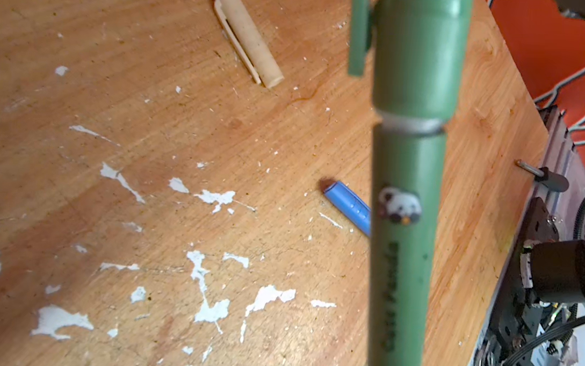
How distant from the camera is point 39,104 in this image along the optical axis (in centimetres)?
18.7

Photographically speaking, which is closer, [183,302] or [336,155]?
[183,302]

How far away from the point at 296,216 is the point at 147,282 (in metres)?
0.085

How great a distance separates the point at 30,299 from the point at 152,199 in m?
0.056

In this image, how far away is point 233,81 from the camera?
0.767 feet

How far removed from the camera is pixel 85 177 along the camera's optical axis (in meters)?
0.188

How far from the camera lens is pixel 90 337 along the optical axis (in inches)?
6.94

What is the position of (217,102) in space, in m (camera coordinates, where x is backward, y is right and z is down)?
(-0.226, -0.039, -0.043)

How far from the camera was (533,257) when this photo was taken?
1.120ft

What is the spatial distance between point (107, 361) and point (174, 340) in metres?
0.026

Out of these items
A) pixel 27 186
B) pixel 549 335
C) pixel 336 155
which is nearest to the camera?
pixel 27 186

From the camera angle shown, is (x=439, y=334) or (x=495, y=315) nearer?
(x=439, y=334)

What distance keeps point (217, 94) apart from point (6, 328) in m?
0.132

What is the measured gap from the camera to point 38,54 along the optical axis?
19.0 cm

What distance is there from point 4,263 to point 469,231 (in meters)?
0.320

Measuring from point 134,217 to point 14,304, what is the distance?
0.049 meters

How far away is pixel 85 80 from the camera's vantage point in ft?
0.646

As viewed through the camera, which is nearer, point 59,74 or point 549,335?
point 59,74

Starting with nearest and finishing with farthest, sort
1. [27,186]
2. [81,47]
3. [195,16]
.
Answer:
[27,186] < [81,47] < [195,16]

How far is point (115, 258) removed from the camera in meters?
0.186

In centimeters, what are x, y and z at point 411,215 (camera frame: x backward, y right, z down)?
(-5.1, 1.8, 0.4)

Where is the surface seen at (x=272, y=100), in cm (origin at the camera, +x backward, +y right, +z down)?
(-24.5, -1.0, -5.0)

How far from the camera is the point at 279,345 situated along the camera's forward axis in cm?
21.3
